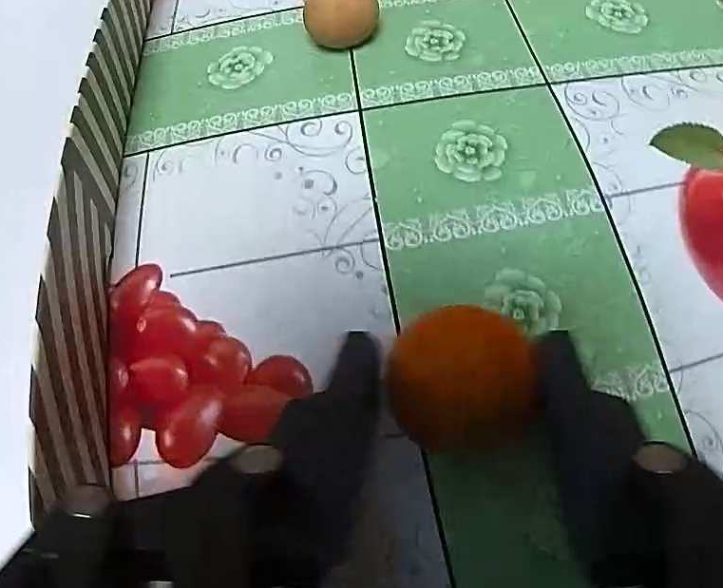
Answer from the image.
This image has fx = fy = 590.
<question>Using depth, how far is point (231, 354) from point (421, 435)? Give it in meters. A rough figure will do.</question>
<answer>The vector from point (231, 354) to point (421, 435) has a length of 0.05 meters.</answer>
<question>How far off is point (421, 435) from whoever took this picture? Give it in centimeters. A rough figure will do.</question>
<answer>The depth of point (421, 435) is 11 centimeters.</answer>
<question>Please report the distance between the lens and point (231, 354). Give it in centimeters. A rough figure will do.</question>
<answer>The range from the camera to point (231, 354) is 14 centimeters.</answer>
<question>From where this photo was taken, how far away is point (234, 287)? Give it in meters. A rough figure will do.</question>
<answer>Seen from the camera, point (234, 287) lies at a depth of 0.15 meters.</answer>
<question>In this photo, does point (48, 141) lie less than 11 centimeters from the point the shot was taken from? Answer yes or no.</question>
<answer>no</answer>
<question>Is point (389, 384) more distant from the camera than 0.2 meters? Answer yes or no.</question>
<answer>no</answer>
